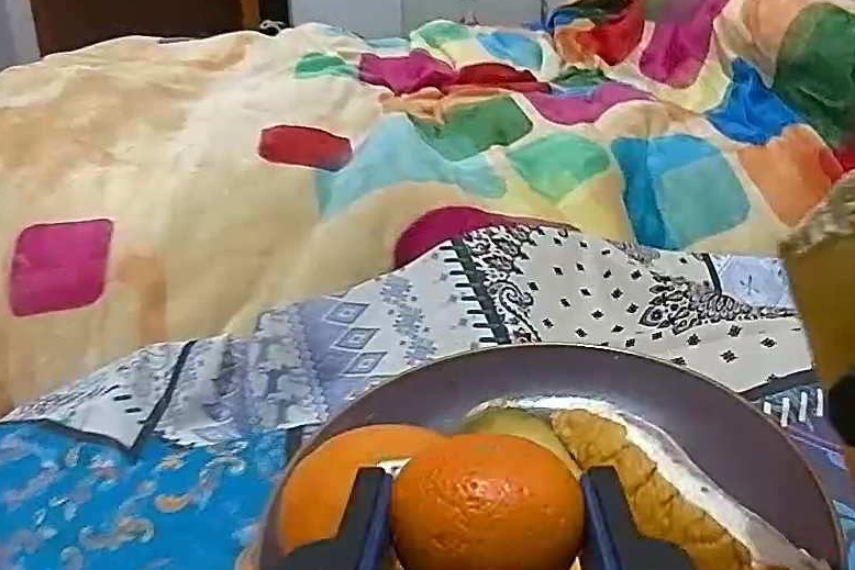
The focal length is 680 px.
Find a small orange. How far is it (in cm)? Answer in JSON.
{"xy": [488, 525], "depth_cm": 9.8}
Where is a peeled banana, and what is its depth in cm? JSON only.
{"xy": [692, 513], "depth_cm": 18.0}
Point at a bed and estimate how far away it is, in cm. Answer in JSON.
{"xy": [181, 356], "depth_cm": 39.2}
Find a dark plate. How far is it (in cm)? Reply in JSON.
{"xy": [773, 454], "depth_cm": 23.4}
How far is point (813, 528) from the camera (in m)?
0.20
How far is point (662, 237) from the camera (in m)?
0.53
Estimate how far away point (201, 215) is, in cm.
46.6
